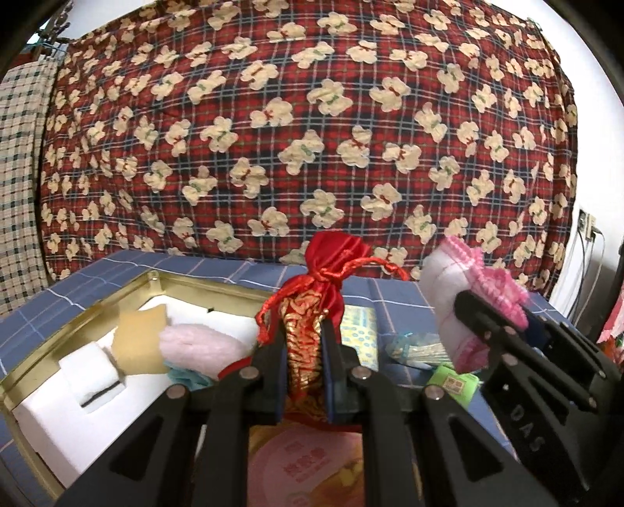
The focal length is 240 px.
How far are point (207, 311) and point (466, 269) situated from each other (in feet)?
0.94

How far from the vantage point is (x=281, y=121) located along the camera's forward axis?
0.35m

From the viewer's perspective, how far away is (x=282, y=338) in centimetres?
9.9

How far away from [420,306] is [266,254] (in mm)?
306

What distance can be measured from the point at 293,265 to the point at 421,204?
0.919 ft

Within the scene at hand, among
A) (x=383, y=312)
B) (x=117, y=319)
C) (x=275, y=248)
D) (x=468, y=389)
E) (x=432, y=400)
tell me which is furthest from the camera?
(x=275, y=248)

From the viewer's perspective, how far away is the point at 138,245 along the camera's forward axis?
0.51m

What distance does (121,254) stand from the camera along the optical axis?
467mm

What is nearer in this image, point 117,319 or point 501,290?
point 501,290

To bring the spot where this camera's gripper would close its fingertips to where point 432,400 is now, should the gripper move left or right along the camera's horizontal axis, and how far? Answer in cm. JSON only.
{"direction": "right", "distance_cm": 4.1}

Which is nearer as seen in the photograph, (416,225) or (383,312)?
(383,312)

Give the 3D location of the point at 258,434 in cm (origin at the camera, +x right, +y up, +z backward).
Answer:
(-2.6, -9.5, -10.8)

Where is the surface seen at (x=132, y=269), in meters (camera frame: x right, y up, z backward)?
(-0.351, -0.005, -0.394)

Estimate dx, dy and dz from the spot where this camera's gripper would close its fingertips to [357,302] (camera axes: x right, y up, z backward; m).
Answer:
(0.083, -0.022, -0.237)

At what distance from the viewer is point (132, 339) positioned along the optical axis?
6.58 inches

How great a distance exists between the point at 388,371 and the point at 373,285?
0.22 meters

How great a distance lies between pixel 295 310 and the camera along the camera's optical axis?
0.11 meters

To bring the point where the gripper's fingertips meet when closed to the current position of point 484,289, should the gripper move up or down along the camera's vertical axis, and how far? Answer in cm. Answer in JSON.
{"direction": "up", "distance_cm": 2.2}

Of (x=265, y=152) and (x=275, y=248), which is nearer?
(x=265, y=152)

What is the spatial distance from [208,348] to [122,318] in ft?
0.39

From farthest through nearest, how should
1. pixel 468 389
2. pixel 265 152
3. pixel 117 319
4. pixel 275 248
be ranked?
pixel 275 248 → pixel 265 152 → pixel 117 319 → pixel 468 389

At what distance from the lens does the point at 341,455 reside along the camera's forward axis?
9.7 centimetres

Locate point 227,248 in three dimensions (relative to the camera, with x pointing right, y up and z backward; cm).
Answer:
(-15.8, 3.8, -46.9)

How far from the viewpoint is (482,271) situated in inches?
4.65

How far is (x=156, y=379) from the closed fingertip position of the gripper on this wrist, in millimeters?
160

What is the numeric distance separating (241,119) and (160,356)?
1.288 ft

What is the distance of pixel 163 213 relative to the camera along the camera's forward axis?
0.44m
